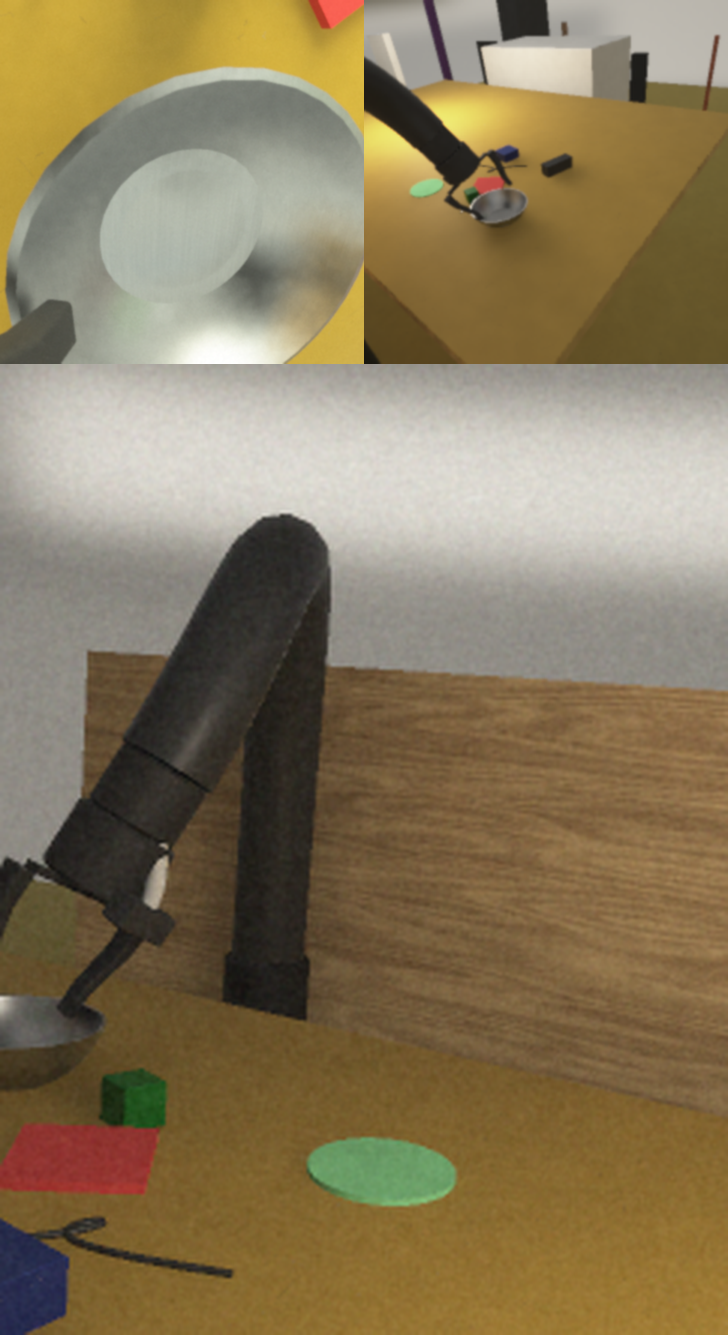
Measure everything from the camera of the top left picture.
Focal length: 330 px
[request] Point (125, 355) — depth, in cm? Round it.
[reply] About 12 centimeters.
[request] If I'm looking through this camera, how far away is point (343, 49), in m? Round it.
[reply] About 0.14 meters.
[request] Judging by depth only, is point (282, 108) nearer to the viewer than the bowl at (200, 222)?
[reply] Yes.
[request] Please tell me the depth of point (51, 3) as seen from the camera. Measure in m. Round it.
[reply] About 0.09 meters.
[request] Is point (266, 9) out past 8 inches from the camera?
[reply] No.
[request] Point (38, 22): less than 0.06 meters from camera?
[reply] No.
